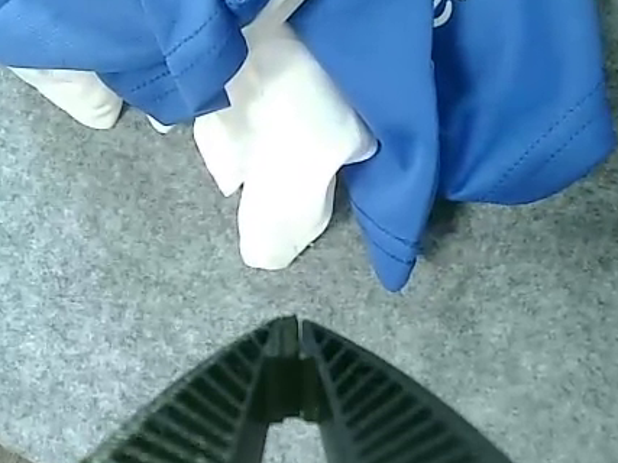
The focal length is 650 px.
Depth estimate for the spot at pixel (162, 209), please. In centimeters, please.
About 29 cm
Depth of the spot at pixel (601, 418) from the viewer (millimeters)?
About 228 mm
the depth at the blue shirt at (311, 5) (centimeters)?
About 21 cm
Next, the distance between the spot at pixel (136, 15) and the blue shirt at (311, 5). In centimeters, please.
About 5 cm
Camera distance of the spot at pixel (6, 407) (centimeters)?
About 31 cm
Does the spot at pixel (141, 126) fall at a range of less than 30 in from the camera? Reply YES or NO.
YES
